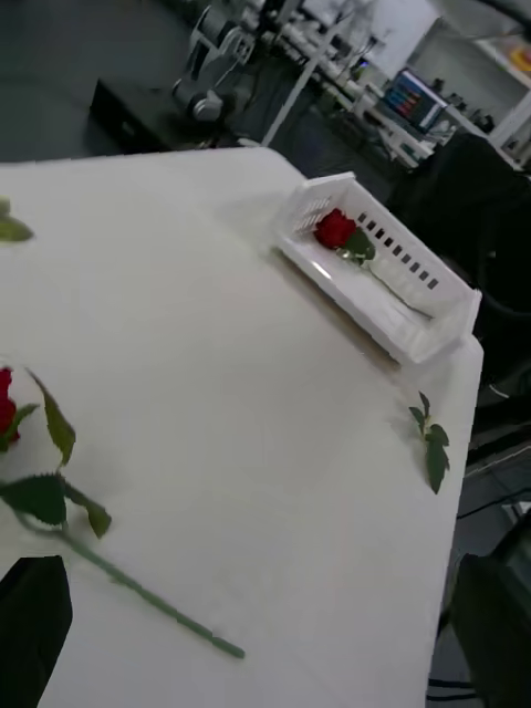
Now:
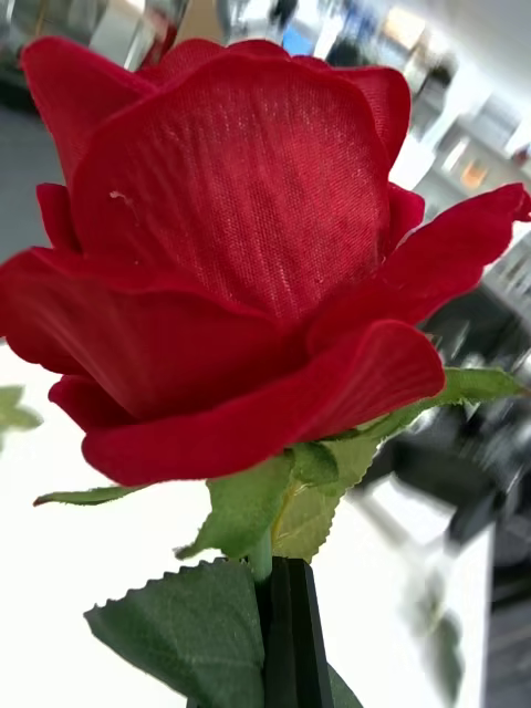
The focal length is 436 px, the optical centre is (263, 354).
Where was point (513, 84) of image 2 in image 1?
out of view
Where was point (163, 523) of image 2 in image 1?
[162, 331]
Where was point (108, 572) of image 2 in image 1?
[113, 363]
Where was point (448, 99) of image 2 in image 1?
out of view
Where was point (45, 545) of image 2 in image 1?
[50, 337]
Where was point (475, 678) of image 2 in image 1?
[457, 473]
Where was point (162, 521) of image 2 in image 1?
[161, 329]
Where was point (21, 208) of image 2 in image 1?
out of view
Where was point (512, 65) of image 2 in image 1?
out of view
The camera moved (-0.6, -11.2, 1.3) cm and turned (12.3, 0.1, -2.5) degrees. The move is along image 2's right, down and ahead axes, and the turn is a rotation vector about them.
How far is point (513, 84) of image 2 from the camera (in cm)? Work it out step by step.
In image 1: out of view, so can't triangulate
Depth ≈ 443.5 cm
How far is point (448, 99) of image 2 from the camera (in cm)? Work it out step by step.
In image 1: out of view, so can't triangulate
Depth ≈ 462.3 cm
